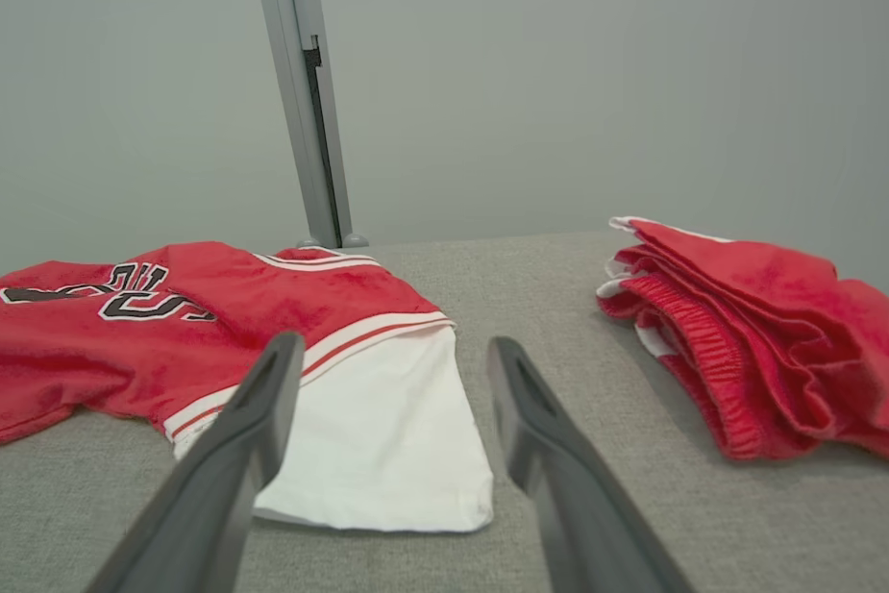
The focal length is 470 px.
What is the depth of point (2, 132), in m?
0.63
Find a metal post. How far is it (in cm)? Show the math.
Pixel: (310, 116)
Edges: (286, 119), (336, 109)
Span in the image = √((336 − 286)² + (119 − 109)²) = 51 px
True span ≈ 6.7 cm
Distance from the camera = focal length × true span ÷ span in the image = 470 × 6.7 ÷ 51 = 61.7 cm
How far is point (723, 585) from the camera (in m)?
0.16
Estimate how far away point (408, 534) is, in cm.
17.6
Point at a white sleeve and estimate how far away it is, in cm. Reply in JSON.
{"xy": [383, 434], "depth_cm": 20.6}
